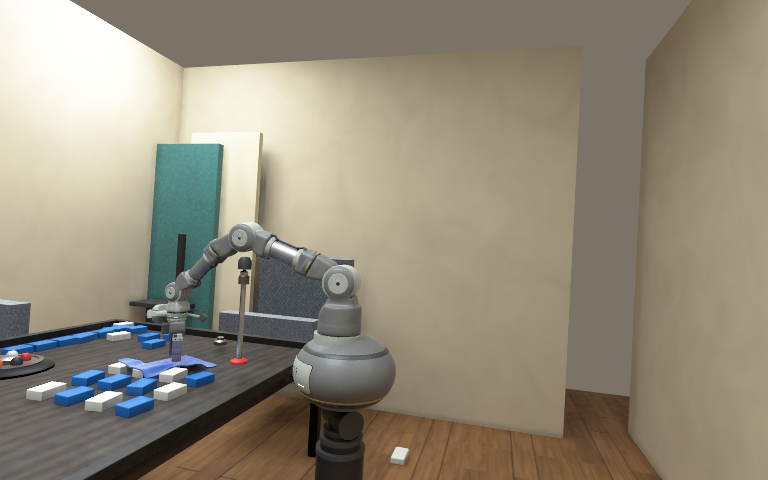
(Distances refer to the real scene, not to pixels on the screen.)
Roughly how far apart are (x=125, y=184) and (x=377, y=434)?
249.0cm

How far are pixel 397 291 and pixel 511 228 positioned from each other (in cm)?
91.3

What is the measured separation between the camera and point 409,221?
3161mm

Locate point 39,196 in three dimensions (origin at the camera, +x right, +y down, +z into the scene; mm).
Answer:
(-2036, -257, 2584)

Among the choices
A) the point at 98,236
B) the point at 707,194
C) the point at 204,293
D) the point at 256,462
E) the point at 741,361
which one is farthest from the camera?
the point at 204,293

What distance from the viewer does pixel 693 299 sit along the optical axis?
84.15 inches

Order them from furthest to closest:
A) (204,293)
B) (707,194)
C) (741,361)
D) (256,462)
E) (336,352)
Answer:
(204,293)
(256,462)
(707,194)
(741,361)
(336,352)

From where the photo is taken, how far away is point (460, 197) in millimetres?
3075

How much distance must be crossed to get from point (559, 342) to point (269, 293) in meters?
1.980

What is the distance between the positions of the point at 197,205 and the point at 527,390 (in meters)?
2.729

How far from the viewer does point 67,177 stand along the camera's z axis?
2745mm

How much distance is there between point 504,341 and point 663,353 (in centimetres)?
91.2

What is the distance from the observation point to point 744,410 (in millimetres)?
1663

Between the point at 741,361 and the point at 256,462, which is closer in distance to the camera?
the point at 741,361

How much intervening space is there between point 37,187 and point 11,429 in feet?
6.850

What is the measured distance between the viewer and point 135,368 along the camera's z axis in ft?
4.657

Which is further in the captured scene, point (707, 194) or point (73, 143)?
point (73, 143)

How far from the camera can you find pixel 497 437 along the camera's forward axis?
2.831 metres

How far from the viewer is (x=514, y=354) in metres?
2.954

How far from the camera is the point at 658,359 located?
2.544 meters

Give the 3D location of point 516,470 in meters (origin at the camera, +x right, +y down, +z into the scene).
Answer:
(0.731, 1.272, 2.413)

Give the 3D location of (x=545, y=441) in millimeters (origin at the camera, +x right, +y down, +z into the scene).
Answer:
(1038, 1296, 2811)

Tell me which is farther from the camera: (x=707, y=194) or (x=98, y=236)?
(x=98, y=236)
